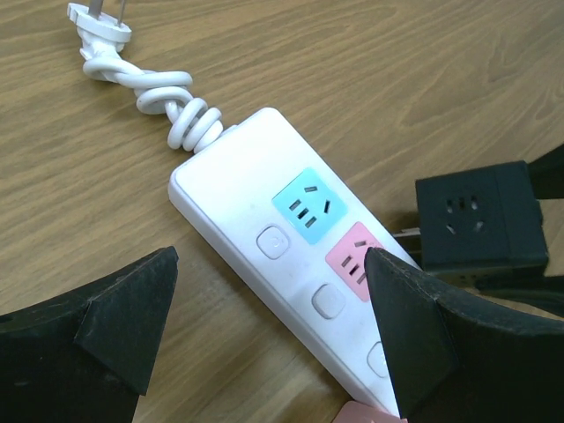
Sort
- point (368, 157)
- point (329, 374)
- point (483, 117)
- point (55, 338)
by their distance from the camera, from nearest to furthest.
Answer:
point (55, 338) → point (329, 374) → point (368, 157) → point (483, 117)

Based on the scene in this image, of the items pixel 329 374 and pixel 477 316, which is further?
pixel 329 374

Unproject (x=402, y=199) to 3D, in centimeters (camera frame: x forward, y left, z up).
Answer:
(25.3, -8.7, 1.2)

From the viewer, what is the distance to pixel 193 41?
0.232 m

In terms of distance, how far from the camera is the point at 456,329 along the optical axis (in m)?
0.074

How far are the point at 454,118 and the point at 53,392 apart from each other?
32.6 centimetres

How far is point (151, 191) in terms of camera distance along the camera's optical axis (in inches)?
7.62

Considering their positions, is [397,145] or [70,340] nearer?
[70,340]

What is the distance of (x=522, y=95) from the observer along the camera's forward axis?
0.347 m

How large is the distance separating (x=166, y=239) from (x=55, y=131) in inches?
3.31

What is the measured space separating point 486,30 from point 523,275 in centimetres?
30.0

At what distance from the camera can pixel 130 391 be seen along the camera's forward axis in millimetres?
106

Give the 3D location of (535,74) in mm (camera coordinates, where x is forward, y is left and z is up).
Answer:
(367, -270, 152)

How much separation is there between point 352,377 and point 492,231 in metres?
0.105

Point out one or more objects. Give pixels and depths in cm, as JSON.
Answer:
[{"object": "white power strip", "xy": [290, 264], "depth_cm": 17.7}]

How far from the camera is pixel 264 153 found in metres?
0.191

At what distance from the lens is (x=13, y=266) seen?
162mm

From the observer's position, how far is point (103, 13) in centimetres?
20.8
